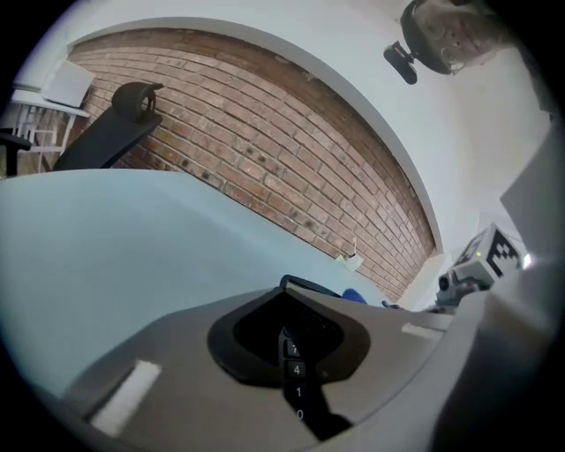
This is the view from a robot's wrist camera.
The picture puts point <262, 164> at a depth of 515 millimetres.
In this photo, of point <169, 234> and point <370, 211>, the one closer to the camera is point <169, 234>.
Point <310, 205> lies at a distance from point <244, 171> of about 323 millimetres.
